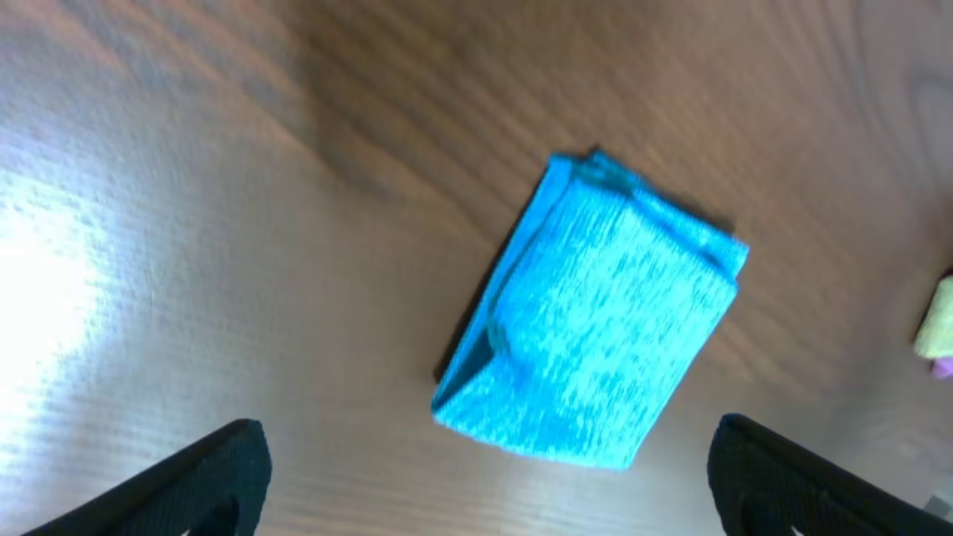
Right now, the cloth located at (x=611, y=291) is 0.171 m from the gripper tips.
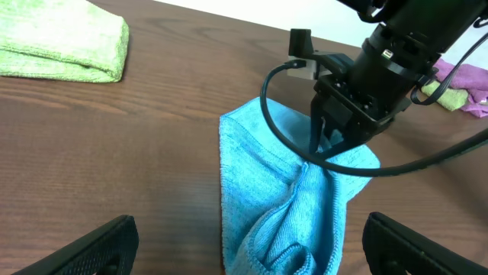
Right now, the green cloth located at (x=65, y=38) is 0.340 m from the gripper tips.
